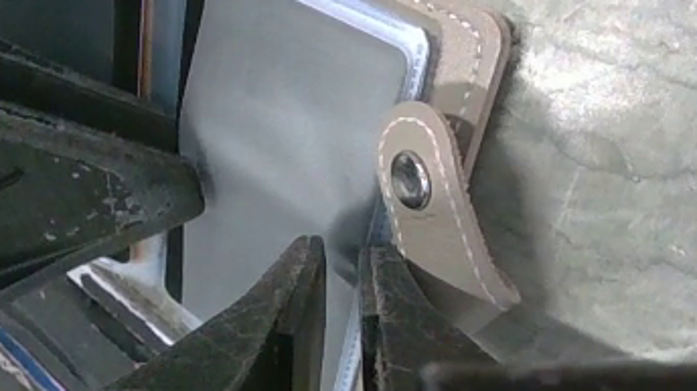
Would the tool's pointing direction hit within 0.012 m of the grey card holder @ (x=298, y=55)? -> no
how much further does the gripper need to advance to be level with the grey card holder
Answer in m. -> 0.025 m
